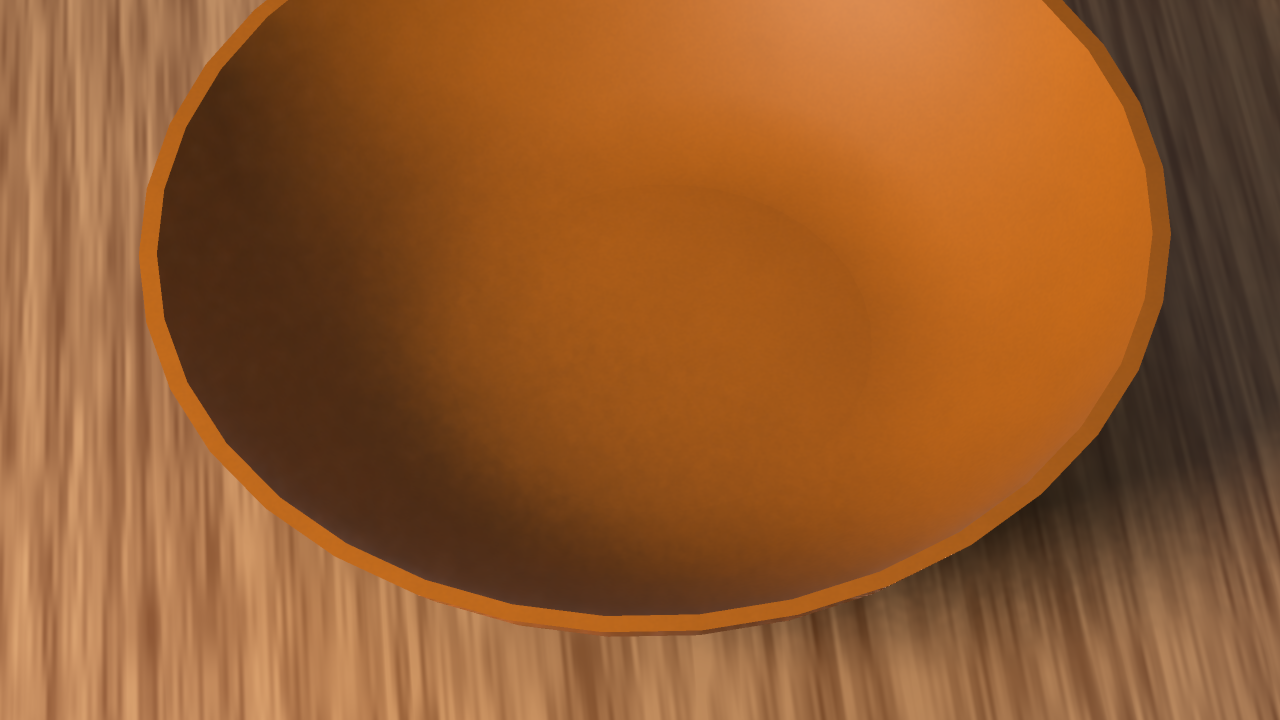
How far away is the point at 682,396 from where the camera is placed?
623 mm

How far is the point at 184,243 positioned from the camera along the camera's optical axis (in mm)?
611

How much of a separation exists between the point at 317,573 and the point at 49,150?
0.112m

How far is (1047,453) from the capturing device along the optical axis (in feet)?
1.891

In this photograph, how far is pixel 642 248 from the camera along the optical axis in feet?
2.115

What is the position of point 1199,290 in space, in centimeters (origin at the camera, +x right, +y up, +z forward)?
(9.8, 1.2, 63.9)

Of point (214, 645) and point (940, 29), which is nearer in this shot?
point (214, 645)

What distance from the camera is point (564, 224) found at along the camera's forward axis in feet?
2.129

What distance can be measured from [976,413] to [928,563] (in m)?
0.058

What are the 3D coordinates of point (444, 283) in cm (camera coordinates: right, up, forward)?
(-3.4, 1.4, 64.1)

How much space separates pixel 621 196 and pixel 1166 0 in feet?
0.374

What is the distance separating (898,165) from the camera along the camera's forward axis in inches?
25.51

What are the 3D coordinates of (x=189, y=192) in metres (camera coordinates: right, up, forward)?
(-0.077, 0.028, 0.617)

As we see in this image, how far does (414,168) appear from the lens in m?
0.650

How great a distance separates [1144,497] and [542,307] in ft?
0.361

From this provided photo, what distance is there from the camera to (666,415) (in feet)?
2.036

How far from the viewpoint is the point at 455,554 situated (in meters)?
0.591

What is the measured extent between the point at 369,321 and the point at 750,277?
2.65 inches

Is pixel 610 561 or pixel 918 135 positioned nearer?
pixel 610 561

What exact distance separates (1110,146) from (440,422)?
0.123m
